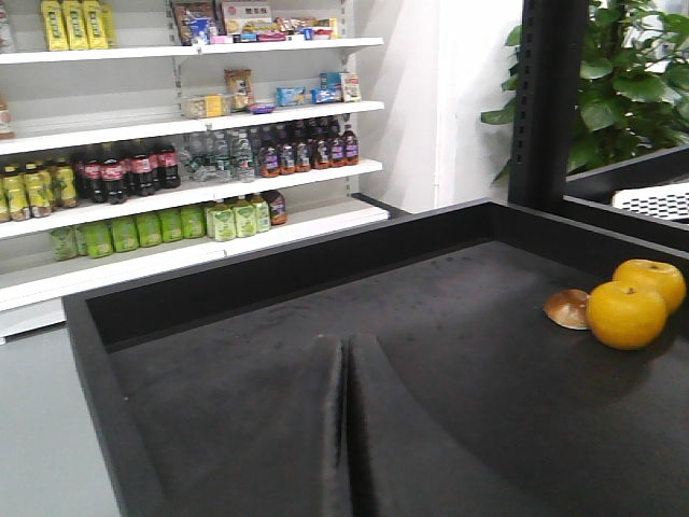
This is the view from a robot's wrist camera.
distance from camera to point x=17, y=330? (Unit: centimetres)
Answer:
199.5 centimetres.
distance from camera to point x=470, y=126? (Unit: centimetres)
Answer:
249.9 centimetres.
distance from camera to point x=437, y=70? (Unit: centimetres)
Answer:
244.1 centimetres.
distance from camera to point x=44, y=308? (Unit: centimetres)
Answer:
202.2 centimetres.
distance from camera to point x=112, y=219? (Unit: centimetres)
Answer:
228.4 centimetres.
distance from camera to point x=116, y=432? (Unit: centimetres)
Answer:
42.2 centimetres.
